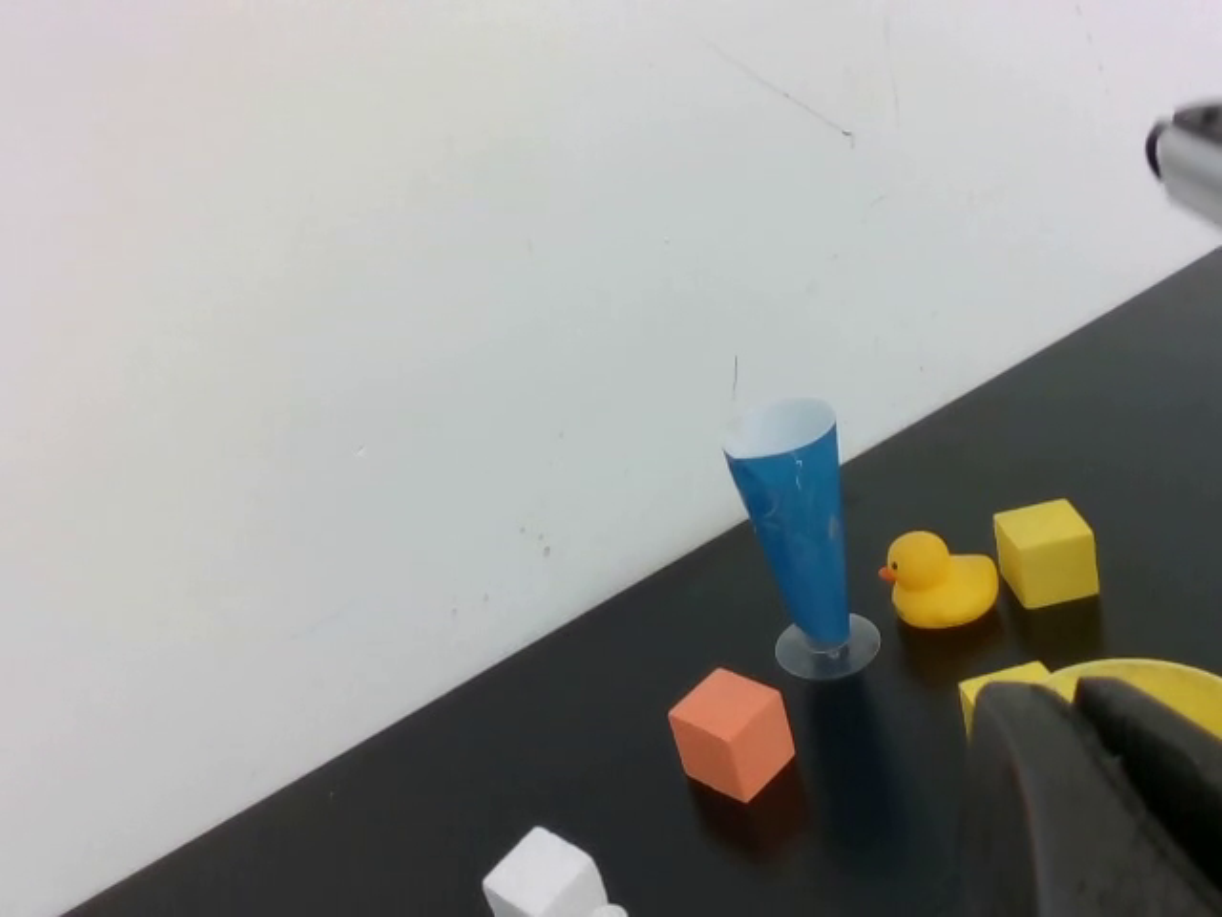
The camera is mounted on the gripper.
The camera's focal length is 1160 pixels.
From the viewpoint of someone looking out from the camera, is the rubber duck on their left or right?

right

True or false: from the camera, it is false that the rubber duck is left of the white cube at (545, 877)?

true

